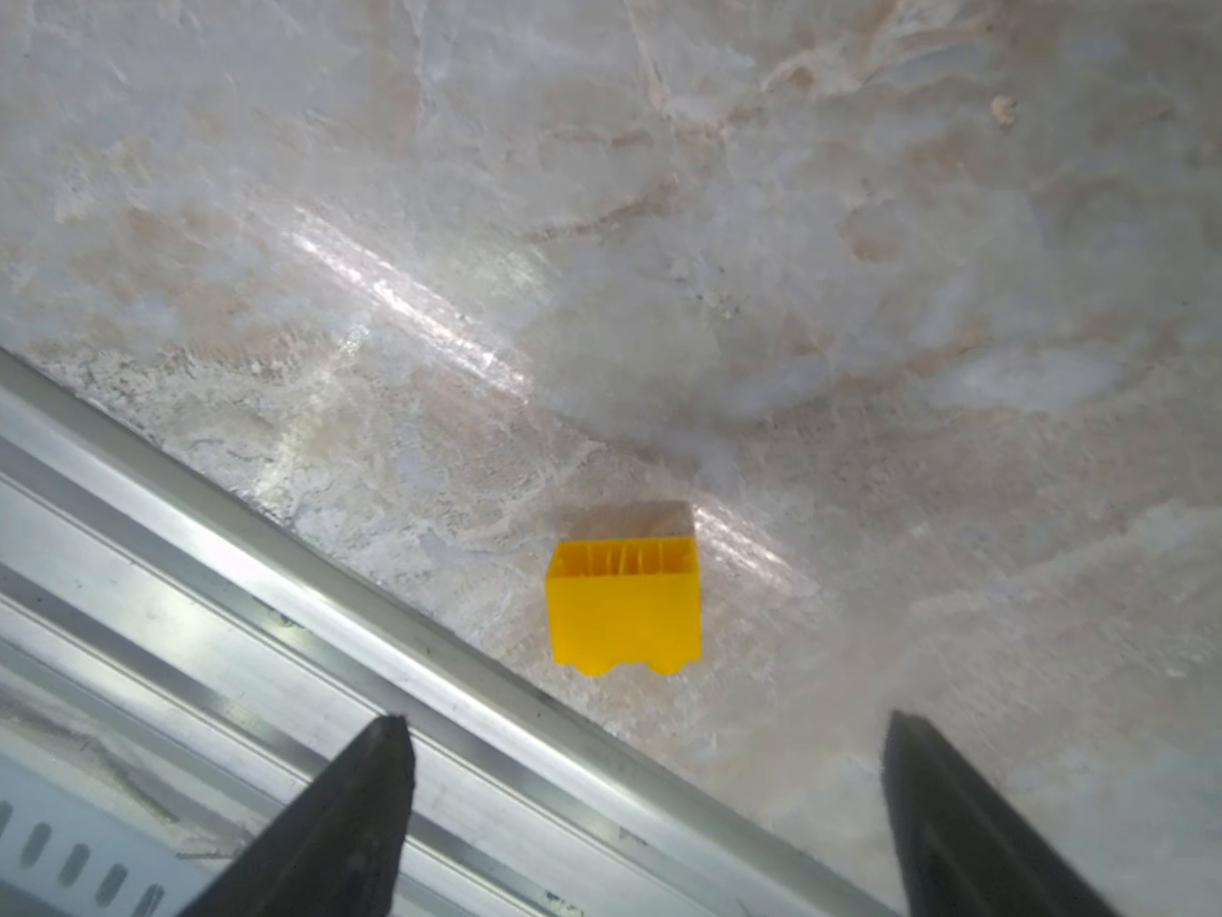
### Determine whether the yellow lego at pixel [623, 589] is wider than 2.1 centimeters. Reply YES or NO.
YES

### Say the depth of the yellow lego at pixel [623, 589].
Around 128 millimeters.

